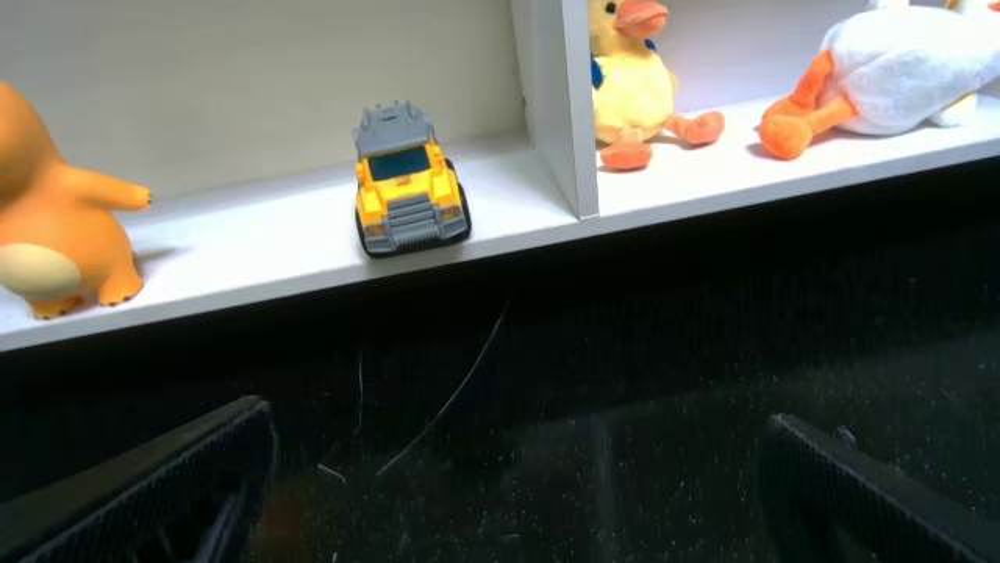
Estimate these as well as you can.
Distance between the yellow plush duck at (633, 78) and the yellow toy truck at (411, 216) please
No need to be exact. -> approx 19 cm
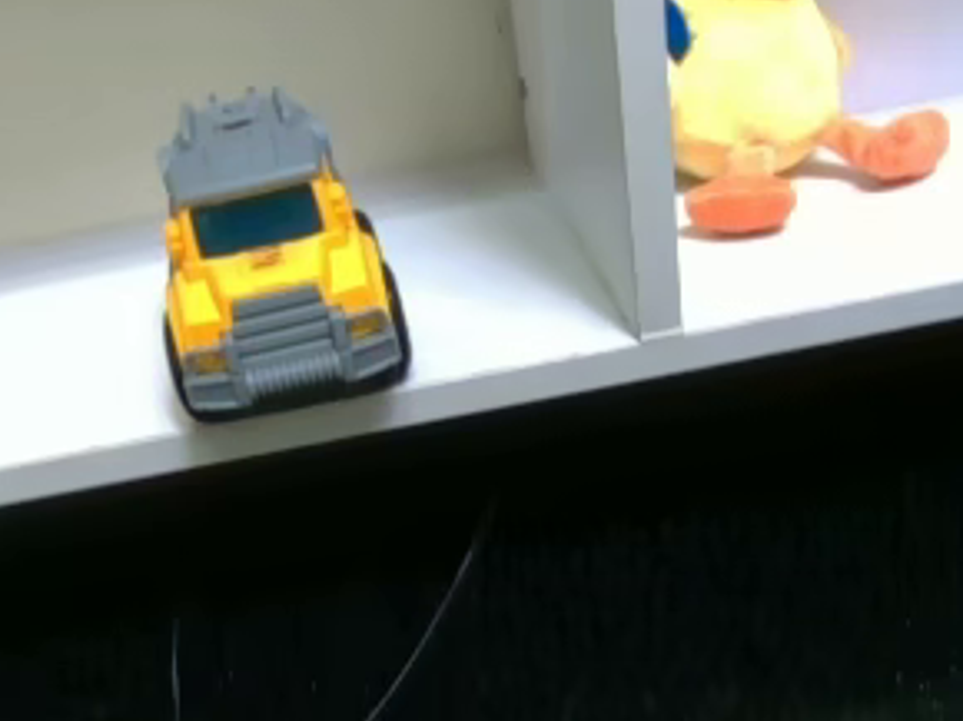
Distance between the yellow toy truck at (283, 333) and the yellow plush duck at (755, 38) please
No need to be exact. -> approx 19 cm
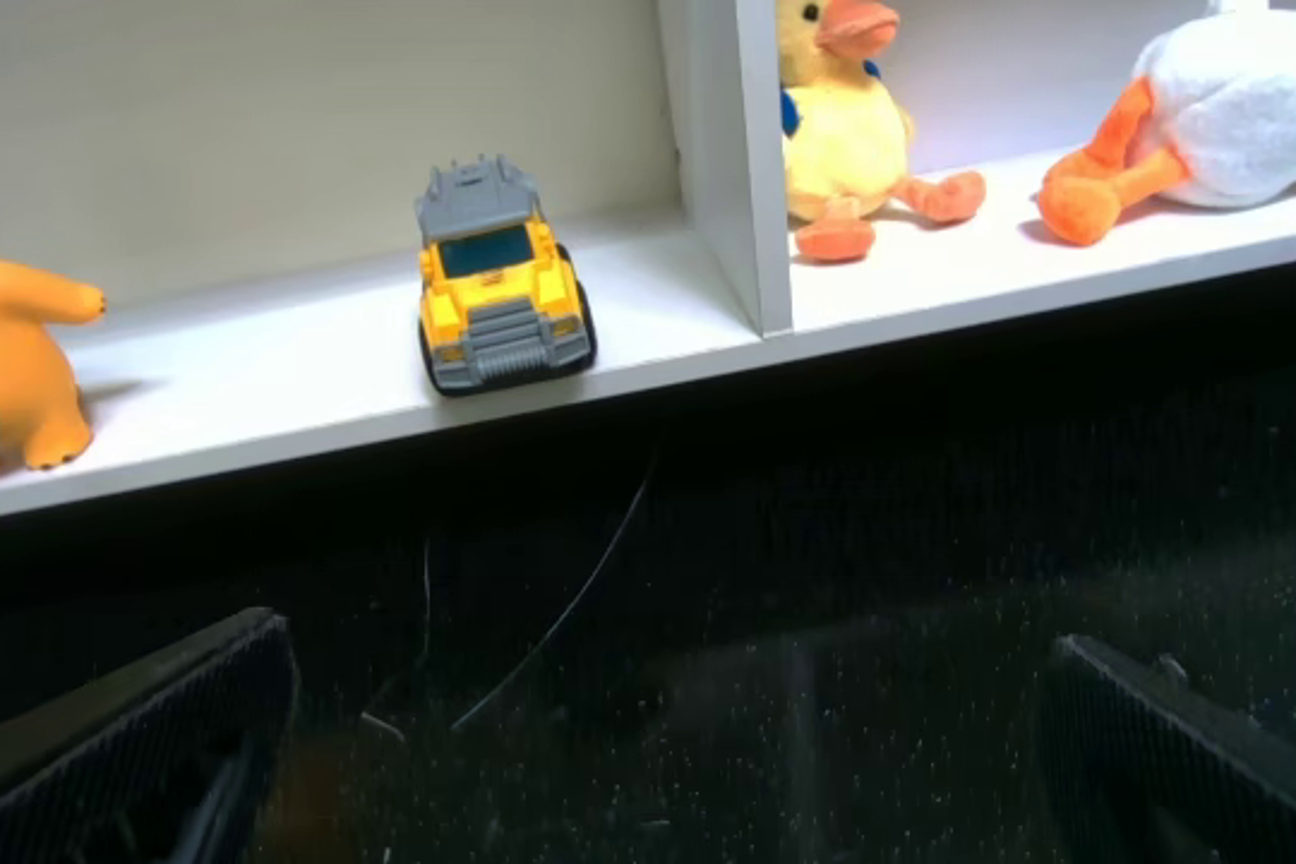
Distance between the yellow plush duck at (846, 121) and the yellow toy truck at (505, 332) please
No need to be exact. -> approx 19 cm
